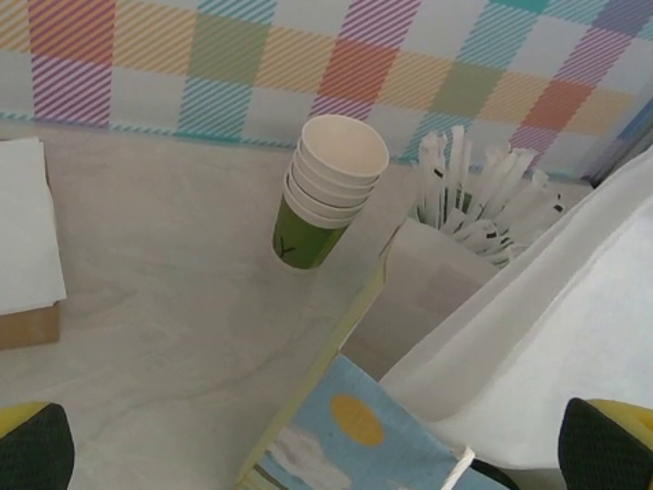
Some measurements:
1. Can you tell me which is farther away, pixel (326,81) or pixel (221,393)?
pixel (326,81)
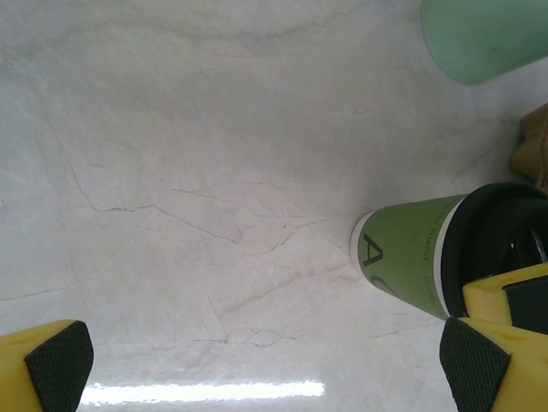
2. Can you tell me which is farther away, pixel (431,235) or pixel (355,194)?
pixel (355,194)
